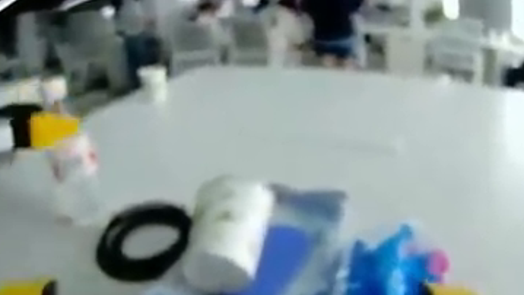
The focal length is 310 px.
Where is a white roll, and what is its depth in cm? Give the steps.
Pixel: (232, 208)
Edge pixels: (215, 293), (239, 180)
Size in the image = sqrt((239 - 215)^2 + (293 - 180)^2) = 116 px
Actual size: about 9.5 cm
Distance from the camera = focal length * actual size / size in the image = 310 * 9.5 / 116 = 25.4 cm
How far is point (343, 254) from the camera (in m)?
0.26
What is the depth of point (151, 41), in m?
3.52
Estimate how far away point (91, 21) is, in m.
5.13
